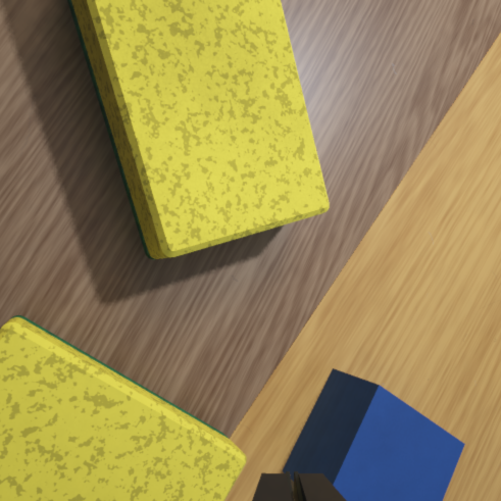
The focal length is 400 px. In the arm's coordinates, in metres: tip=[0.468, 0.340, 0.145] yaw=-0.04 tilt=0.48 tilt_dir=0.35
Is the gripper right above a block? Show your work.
Block: at (378, 457)
Where the gripper would land: (187, 388)
Error right in the image ≈ 0.073 m
Error up in the image ≈ -0.029 m
Image right, in the arm's axes = (cos(yaw), sin(yaw)) = (cos(-0.04), sin(-0.04)) = (0.999, -0.040)
Image up, in the arm's axes = (-sin(yaw), cos(yaw)) = (0.040, 0.999)
Move = error right × image right + error up × image up = 0.073 × (0.999, -0.040) + (-0.029) × (0.040, 0.999) = (0.072, -0.032) m
Target = tip + move = (0.468, 0.340) + (0.072, -0.032) = (0.540, 0.308) m
Distance to move = √(0.072² + (-0.032)²) = 0.079 m
Lined up (within 0.02 m)? 0.079 ≥ 0.02, so no
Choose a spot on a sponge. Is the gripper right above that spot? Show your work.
Sponge: at (55, 459)
Where the gripper would land: (187, 388)
Error right in the image ≈ -0.050 m
Error up in the image ≈ -0.010 m
Image right, in the arm's axes = (cos(yaw), sin(yaw)) = (cos(-0.04), sin(-0.04)) = (0.999, -0.040)
Image up, in the arm's axes = (-sin(yaw), cos(yaw)) = (0.040, 0.999)
Move = error right × image right + error up × image up = -0.050 × (0.999, -0.040) + (-0.010) × (0.040, 0.999) = (-0.050, -0.008) m
Target = tip + move = (0.468, 0.340) + (-0.050, -0.008) = (0.418, 0.332) m
Distance to move = √((-0.050)² + (-0.008)²) = 0.051 m
Lined up (within 0.02 m)? 0.051 ≥ 0.02, so no
